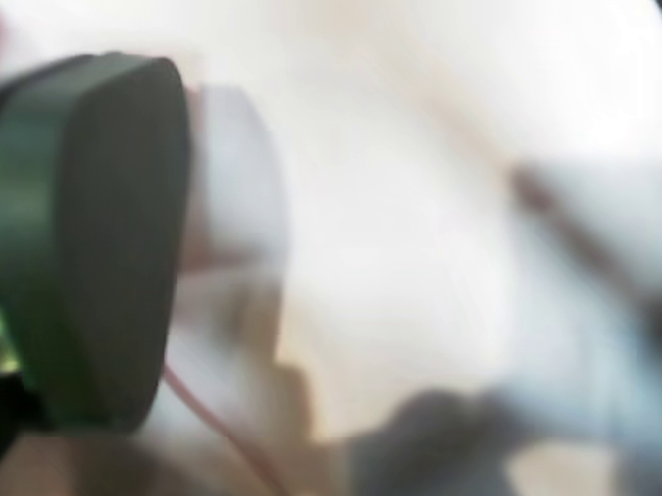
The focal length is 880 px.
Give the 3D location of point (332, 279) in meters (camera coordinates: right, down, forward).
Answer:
(0.001, 0.005, 0.134)

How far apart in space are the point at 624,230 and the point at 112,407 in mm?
77

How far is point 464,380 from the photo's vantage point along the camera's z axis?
0.133m

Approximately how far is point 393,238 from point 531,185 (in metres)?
0.022

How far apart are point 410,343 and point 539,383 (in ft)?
0.067

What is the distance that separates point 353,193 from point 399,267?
0.013m

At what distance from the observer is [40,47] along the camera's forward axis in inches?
5.40

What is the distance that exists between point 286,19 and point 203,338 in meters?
0.050

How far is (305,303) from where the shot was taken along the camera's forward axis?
5.34 inches

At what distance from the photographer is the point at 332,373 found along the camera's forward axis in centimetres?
13.7

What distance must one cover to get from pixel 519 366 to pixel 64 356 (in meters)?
0.074

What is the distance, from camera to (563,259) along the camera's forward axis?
0.419 ft

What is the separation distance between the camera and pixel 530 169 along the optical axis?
4.98 inches

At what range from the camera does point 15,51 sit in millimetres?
138

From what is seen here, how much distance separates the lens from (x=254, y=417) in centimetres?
14.0

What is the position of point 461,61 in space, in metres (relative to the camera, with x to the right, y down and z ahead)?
(0.019, -0.027, 0.126)

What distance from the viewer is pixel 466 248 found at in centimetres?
13.0

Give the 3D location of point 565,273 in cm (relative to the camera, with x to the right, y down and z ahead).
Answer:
(3.5, 0.4, 12.8)
